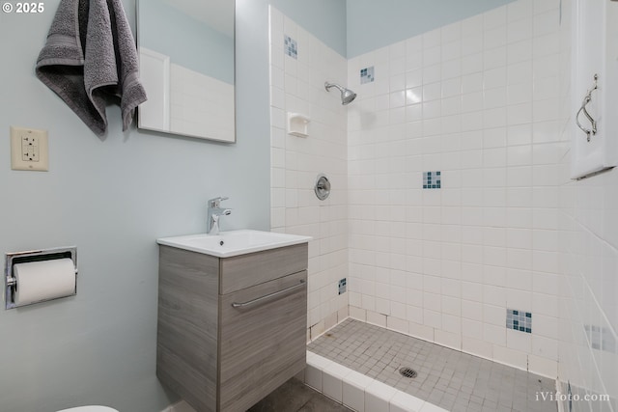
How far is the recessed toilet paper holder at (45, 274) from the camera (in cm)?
91.1
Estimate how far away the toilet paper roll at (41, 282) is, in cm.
93.4
